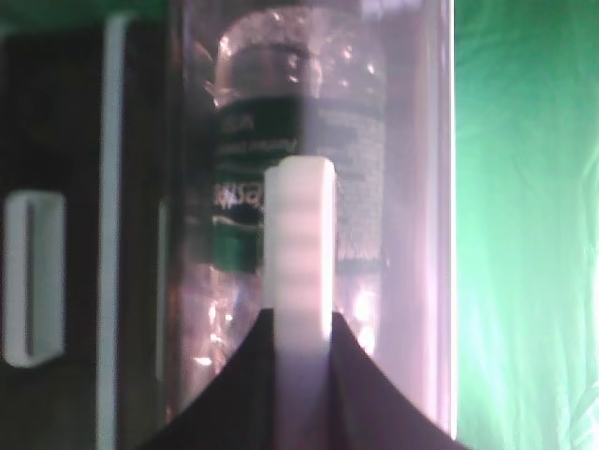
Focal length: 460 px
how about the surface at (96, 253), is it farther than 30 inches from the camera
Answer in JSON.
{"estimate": false}
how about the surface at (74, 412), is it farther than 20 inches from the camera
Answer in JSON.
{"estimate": false}
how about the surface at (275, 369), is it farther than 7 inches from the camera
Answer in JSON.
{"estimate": false}
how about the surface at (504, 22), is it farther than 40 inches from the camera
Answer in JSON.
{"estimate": false}
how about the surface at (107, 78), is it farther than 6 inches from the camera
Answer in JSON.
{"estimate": true}
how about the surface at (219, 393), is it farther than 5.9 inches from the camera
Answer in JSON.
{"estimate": false}
